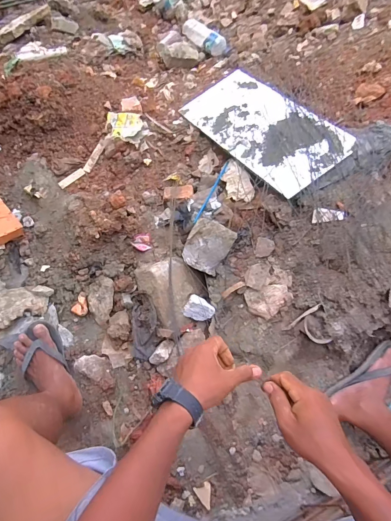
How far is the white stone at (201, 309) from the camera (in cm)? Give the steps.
Opposite edges: (186, 302), (212, 317)
Physical size ≈ 8.0 cm
Apparent size = √((212 − 186)² + (317 − 302)²) = 30 px
Focal length ≈ 330 px
Depth = focal length × physical size / apparent size = 330 × 8.0 / 30 = 88.0 cm
